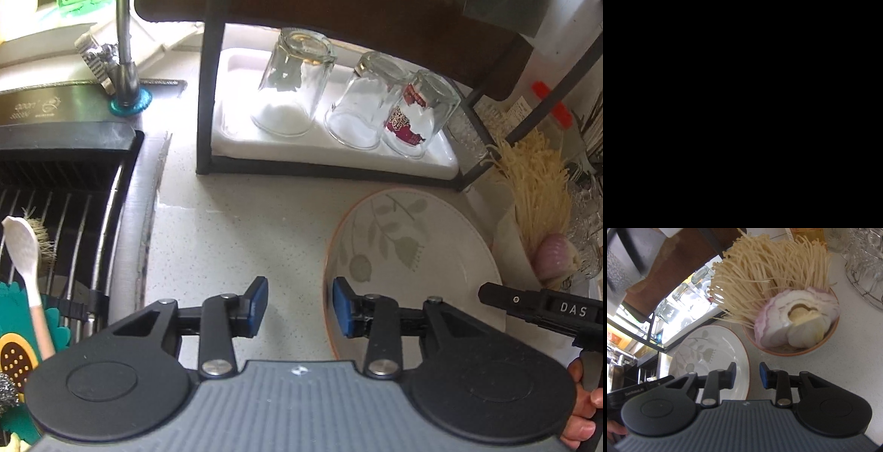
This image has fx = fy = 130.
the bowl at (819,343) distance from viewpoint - 4.3 in
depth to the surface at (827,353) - 6.2 in
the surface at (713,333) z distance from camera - 7.7 in
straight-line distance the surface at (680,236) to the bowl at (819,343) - 10.8 in
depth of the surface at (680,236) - 6.2 in
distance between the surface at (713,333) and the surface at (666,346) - 8.5 in
